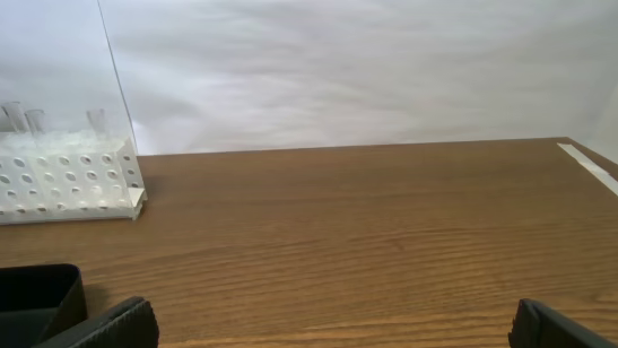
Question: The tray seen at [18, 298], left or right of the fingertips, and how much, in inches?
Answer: About 10.8 in left.

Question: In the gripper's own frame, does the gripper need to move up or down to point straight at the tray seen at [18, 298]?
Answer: You'd move down.

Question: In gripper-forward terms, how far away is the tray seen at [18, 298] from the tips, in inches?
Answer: I'd say 6.4 in.

